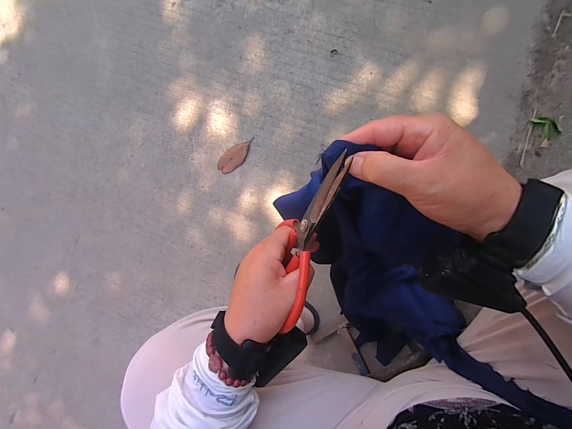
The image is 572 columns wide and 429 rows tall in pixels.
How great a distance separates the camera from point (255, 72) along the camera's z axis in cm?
75.2

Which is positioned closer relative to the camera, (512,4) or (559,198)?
(559,198)

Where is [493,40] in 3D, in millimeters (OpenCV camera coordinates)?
(532, -446, 668)

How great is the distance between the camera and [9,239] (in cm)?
91.0

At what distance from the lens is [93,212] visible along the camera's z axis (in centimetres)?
85.4

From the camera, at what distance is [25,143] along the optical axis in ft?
2.929

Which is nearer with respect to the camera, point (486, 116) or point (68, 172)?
point (486, 116)

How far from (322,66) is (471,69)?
381mm

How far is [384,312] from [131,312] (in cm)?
79.4

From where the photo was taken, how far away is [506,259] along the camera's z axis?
7.57 inches

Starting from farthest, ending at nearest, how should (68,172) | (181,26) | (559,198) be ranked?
(68,172)
(181,26)
(559,198)

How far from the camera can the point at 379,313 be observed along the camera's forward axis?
0.479m

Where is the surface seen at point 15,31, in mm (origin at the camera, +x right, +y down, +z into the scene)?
(-913, -618, 882)

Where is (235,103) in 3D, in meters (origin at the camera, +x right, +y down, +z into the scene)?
(-0.147, -0.325, 0.766)

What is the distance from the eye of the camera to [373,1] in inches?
27.63

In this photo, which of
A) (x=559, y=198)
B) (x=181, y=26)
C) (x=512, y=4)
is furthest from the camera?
(x=181, y=26)

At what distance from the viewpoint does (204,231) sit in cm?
79.4

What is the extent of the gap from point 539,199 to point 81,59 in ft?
3.895

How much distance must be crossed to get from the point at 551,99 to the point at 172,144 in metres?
1.030

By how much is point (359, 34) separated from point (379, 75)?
0.405 ft

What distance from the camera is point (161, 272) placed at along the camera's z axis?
826 millimetres

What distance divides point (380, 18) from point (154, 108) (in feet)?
2.289

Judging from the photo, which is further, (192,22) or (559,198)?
(192,22)
